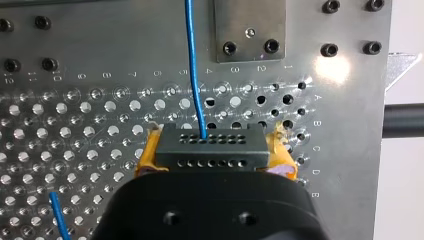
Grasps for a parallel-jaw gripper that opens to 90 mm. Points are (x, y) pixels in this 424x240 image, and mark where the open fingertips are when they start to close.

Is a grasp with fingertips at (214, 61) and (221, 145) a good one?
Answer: No

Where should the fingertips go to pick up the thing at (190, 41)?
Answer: [[171, 33], [213, 38]]

